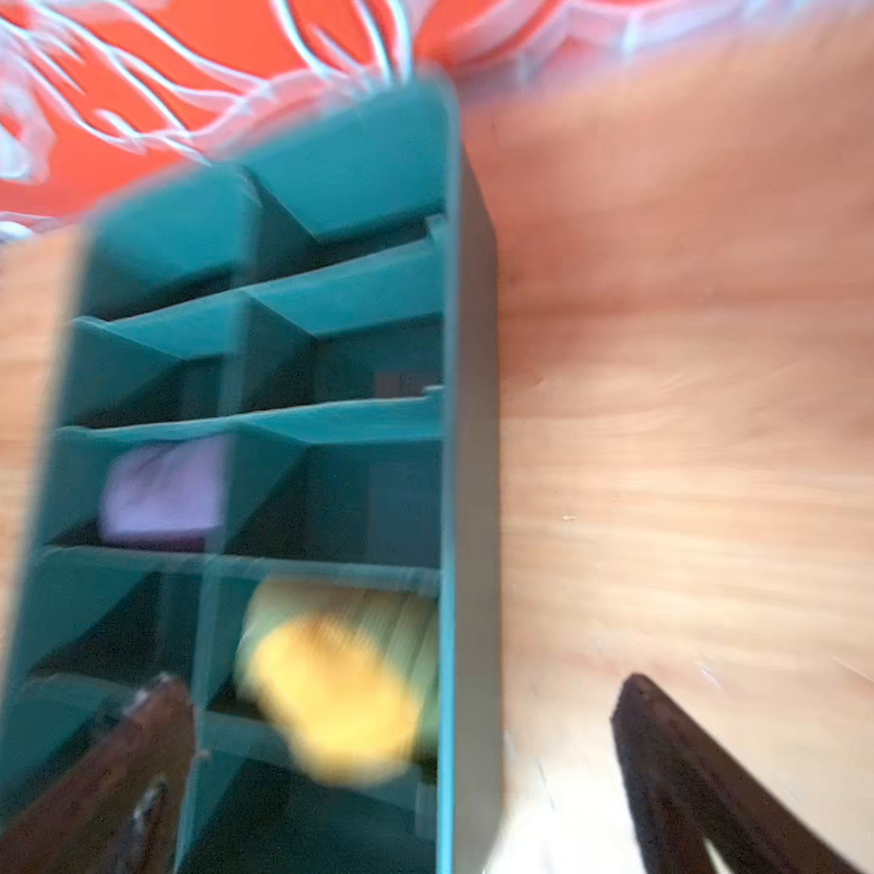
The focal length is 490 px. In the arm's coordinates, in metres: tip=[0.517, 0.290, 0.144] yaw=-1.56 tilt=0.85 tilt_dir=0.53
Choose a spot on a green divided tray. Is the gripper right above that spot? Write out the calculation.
Green divided tray: at (284, 320)
Going straight down, the gripper lands at: (555, 619)
Error right in the picture ≈ -0.127 m
Error up in the picture ≈ 0.143 m
Picture right, in the arm's axes = (cos(yaw), sin(yaw)) = (cos(-1.56), sin(-1.56)) = (0.011, -1.000)
Picture up, in the arm's axes = (-sin(yaw), cos(yaw)) = (1.000, 0.011)
Move = error right × picture right + error up × picture up = -0.127 × (0.011, -1.000) + 0.143 × (1.000, 0.011) = (0.142, 0.129) m
Goal = tip + move = (0.517, 0.290) + (0.142, 0.129) = (0.659, 0.419) m
Distance to move = √(0.142² + 0.129²) = 0.192 m
Lined up (within 0.02 m)? 0.192 ≥ 0.02, so no
